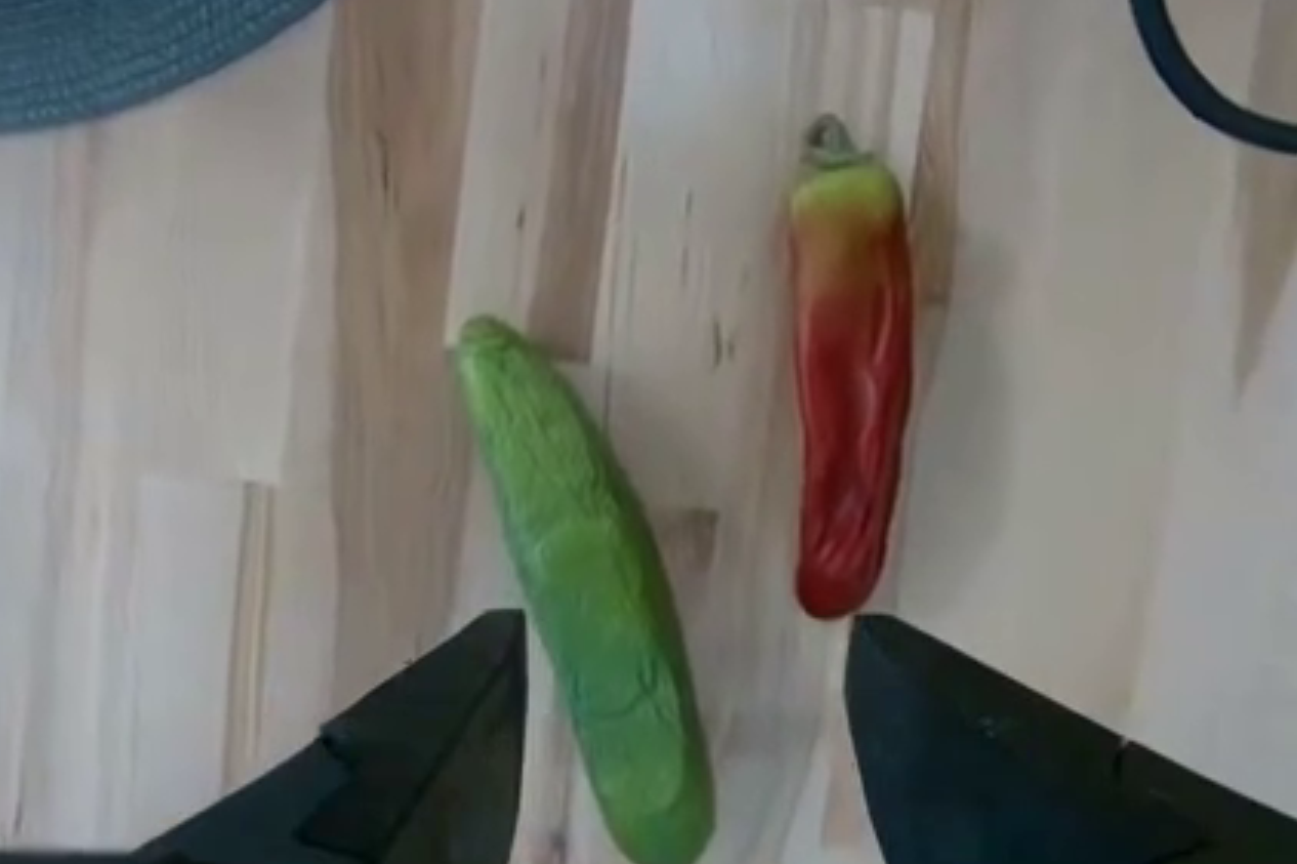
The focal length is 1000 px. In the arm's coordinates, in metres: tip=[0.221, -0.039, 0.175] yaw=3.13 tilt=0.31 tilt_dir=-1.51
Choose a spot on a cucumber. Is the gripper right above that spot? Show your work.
Cucumber: pixel (585, 585)
Going straight down, the gripper lands at: (666, 526)
Error right in the picture ≈ -0.023 m
Error up in the picture ≈ -0.013 m
Picture right, in the arm's axes = (cos(yaw), sin(yaw)) = (cos(3.13), sin(3.13)) = (-1.000, 0.012)
Picture up, in the arm's axes = (-sin(yaw), cos(yaw)) = (-0.012, -1.000)
Move = error right × picture right + error up × picture up = -0.023 × (-1.000, 0.012) + (-0.013) × (-0.012, -1.000) = (0.023, 0.013) m
Target = tip + move = (0.221, -0.039) + (0.023, 0.013) = (0.244, -0.026) m
Distance to move = √(0.023² + 0.013²) = 0.026 m
Lined up (within 0.02 m)? 0.026 ≥ 0.02, so no
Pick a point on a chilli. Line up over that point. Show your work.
Chilli: pixel (846, 364)
Going straight down, the gripper lands at: (666, 526)
Error right in the picture ≈ 0.046 m
Error up in the picture ≈ 0.046 m
Picture right, in the arm's axes = (cos(yaw), sin(yaw)) = (cos(3.13), sin(3.13)) = (-1.000, 0.012)
Picture up, in the arm's axes = (-sin(yaw), cos(yaw)) = (-0.012, -1.000)
Move = error right × picture right + error up × picture up = 0.046 × (-1.000, 0.012) + 0.046 × (-0.012, -1.000) = (-0.047, -0.045) m
Target = tip + move = (0.221, -0.039) + (-0.047, -0.045) = (0.174, -0.084) m
Distance to move = √((-0.047)² + (-0.045)²) = 0.065 m
Already lined up (within 0.02 m)? 0.065 ≥ 0.02, so no
